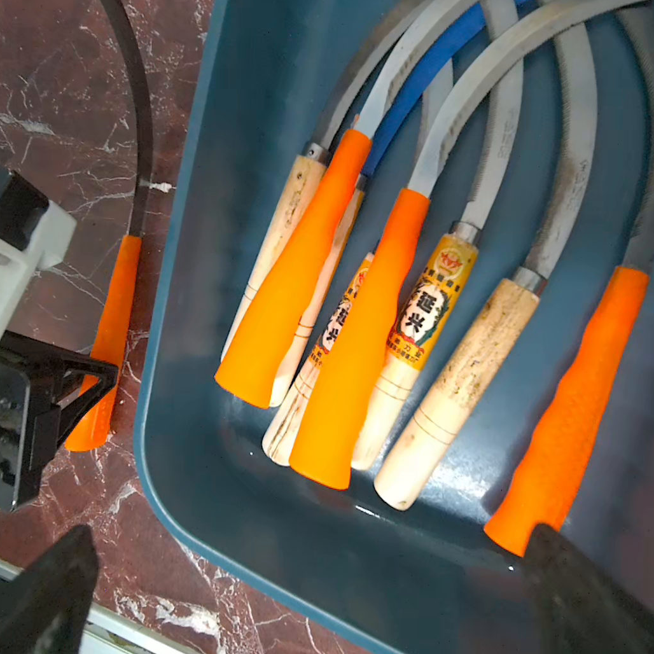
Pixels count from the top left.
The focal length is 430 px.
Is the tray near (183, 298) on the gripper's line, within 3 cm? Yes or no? No
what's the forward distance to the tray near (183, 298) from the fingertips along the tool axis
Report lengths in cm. 14.4 cm
